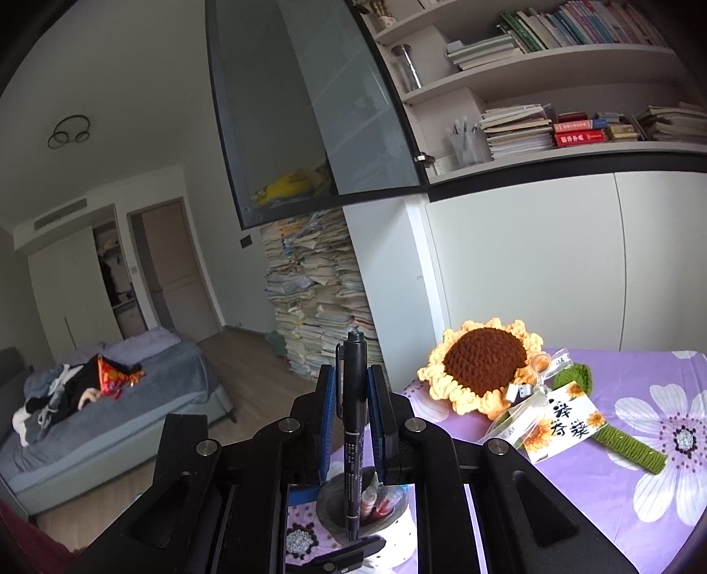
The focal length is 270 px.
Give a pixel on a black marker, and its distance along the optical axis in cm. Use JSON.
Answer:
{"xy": [353, 424], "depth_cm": 10.5}

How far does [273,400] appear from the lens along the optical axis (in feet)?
4.893

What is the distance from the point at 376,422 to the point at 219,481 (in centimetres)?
5.2

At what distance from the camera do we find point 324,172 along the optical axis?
48.6cm

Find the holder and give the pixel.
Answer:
[397, 535]

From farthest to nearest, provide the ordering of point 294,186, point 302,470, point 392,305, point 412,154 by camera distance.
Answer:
point 392,305
point 412,154
point 294,186
point 302,470

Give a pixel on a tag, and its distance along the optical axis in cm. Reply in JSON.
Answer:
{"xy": [561, 419], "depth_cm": 22.7}

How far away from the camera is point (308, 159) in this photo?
465mm

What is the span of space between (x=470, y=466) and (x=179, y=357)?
154.5 centimetres

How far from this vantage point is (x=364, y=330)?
3.726ft

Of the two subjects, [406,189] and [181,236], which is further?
[181,236]

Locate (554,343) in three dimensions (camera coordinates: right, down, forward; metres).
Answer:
(0.527, 0.107, 0.560)

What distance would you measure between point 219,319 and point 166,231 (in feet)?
4.915

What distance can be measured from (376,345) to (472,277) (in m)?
0.534

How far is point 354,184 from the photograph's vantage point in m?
0.527

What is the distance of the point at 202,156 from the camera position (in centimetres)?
247.6

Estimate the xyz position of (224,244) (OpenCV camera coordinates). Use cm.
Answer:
(-138.7, -62.6, 270.6)

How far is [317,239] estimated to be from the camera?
109.6 cm

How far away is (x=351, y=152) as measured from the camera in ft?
1.749

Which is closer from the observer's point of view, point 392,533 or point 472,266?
point 392,533
